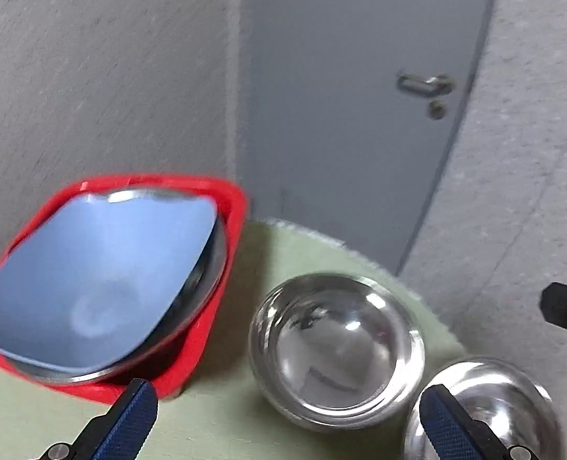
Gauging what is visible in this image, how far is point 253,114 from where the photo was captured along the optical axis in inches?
45.60

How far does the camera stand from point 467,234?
66.8 centimetres

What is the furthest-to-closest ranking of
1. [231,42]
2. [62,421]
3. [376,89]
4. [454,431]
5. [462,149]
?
[231,42]
[376,89]
[462,149]
[62,421]
[454,431]

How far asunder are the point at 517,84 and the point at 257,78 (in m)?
0.84

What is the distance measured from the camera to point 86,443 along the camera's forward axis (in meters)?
0.05

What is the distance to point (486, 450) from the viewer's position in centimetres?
5.2

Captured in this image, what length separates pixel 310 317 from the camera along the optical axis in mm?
294

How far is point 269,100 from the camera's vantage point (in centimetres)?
106.0

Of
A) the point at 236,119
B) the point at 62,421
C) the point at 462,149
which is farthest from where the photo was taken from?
the point at 236,119

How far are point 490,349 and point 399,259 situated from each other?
382 millimetres

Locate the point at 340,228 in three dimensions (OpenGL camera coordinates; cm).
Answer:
(19.2, 0.7, -107.0)

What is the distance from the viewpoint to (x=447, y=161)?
66.0 centimetres

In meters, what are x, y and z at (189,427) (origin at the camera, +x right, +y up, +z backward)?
(-0.078, -0.158, -0.216)

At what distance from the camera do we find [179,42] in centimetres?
79.7

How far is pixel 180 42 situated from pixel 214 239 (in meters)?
0.82

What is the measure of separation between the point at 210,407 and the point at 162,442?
5.2 centimetres

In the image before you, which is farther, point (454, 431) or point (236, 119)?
point (236, 119)

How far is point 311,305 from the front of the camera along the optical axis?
29.6 centimetres

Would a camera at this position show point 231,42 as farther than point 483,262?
Yes

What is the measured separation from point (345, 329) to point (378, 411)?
0.09m

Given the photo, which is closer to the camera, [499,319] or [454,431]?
[454,431]

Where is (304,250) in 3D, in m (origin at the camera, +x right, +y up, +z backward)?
(0.024, -0.024, -0.368)

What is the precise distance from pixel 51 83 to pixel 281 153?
79.7 cm
